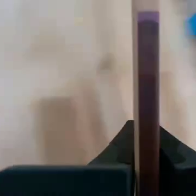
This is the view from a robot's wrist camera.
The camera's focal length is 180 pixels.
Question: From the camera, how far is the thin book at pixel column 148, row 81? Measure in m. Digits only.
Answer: 0.059

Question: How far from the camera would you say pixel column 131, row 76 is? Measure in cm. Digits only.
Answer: 28.8

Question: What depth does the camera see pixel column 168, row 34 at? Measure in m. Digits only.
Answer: 0.367

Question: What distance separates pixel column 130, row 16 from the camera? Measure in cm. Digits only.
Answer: 33.2

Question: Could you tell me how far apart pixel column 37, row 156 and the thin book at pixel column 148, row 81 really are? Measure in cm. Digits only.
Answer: 17.8

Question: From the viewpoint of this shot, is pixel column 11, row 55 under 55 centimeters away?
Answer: Yep

